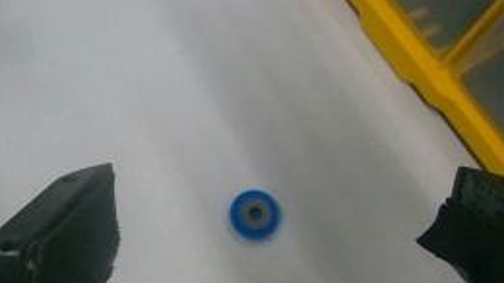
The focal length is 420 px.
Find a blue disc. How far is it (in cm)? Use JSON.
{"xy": [254, 210], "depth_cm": 24.6}
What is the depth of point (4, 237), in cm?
6.6
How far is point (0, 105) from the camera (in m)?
0.264
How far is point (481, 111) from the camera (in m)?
0.250
